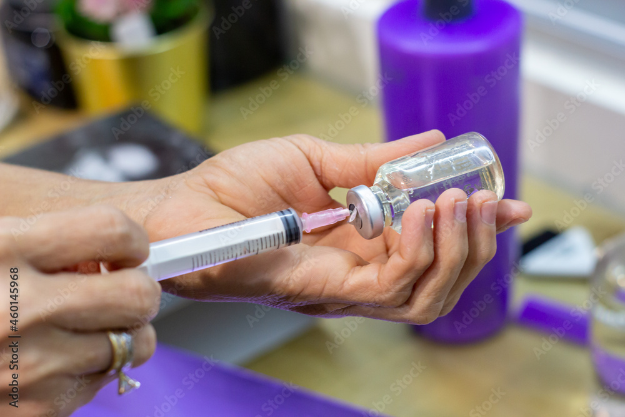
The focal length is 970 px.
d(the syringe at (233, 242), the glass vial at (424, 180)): 3 inches
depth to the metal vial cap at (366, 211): 15 inches
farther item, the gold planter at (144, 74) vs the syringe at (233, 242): the gold planter
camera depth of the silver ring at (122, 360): 13 inches
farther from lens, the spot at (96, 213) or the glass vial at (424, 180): the glass vial at (424, 180)
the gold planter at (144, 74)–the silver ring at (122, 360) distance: 13 inches
